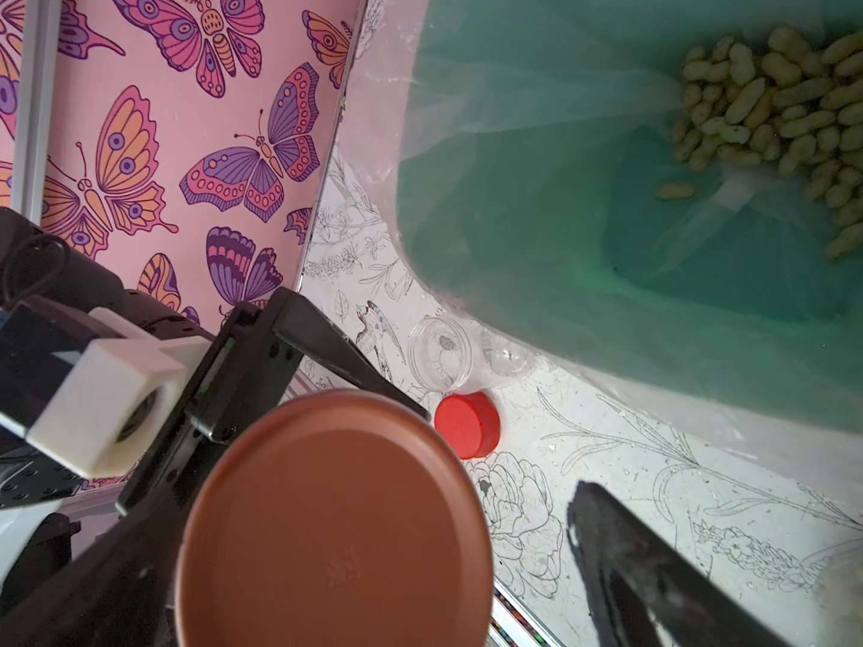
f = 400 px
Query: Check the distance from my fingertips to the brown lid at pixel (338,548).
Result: 2cm
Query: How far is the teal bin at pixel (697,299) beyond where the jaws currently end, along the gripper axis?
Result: 22cm
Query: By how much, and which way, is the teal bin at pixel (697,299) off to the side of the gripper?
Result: 25cm to the right
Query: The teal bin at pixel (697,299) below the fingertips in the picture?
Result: no
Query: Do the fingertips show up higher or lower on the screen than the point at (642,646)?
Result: higher
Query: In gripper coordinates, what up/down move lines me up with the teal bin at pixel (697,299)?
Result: 6cm down
